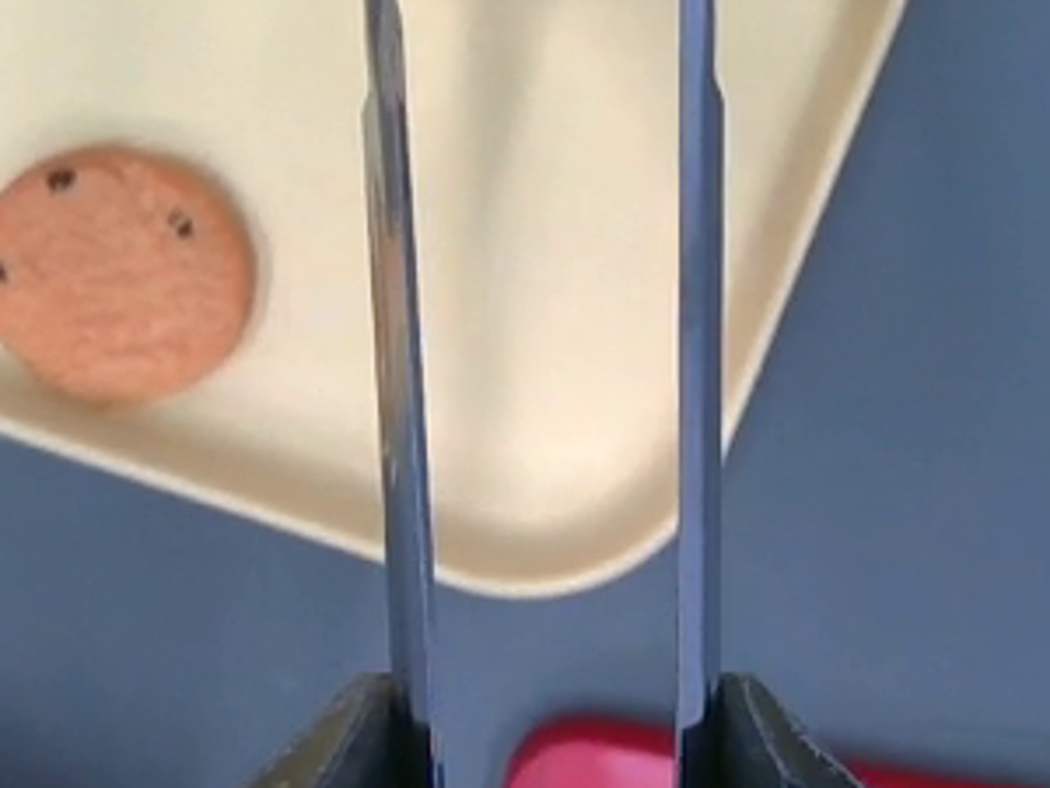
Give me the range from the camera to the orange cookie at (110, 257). 21.7 centimetres.
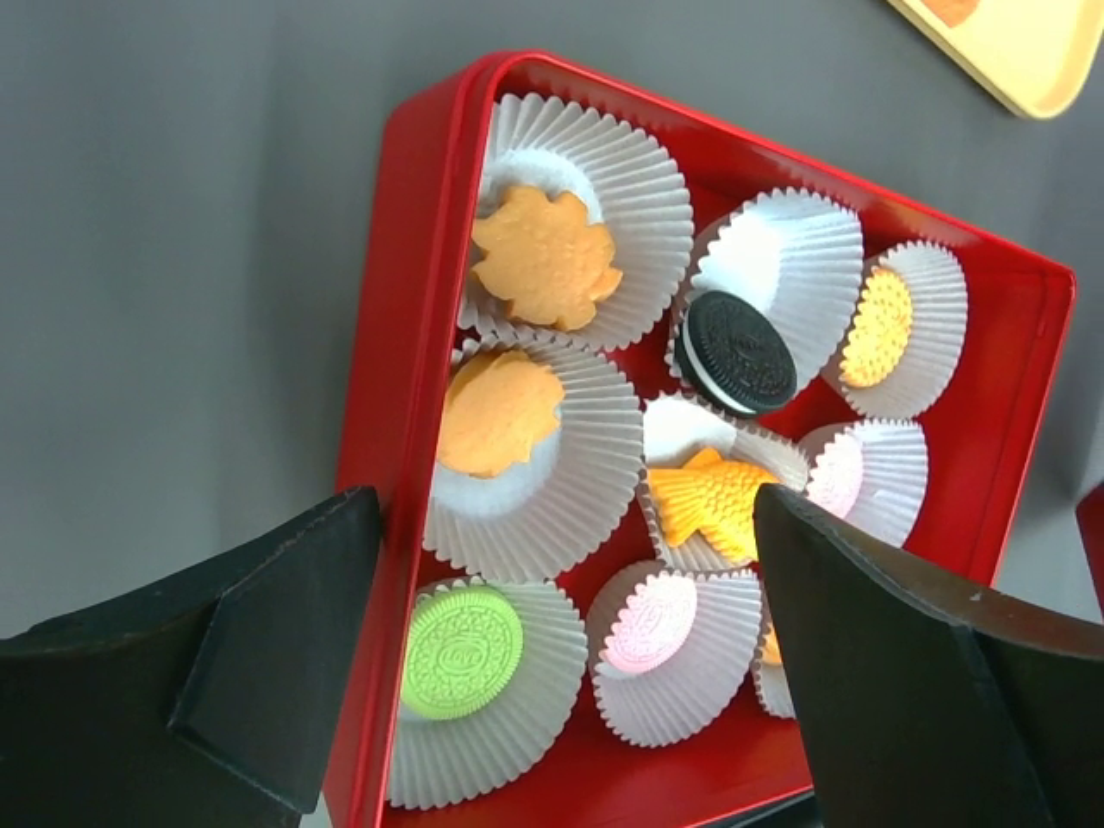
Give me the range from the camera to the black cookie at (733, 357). 22.0 centimetres.
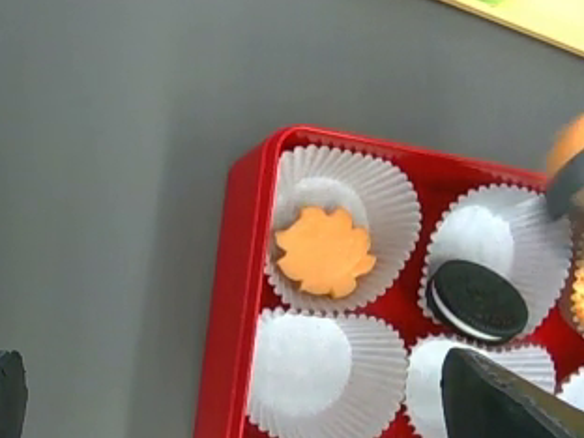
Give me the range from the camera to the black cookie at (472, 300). 33.4 centimetres.
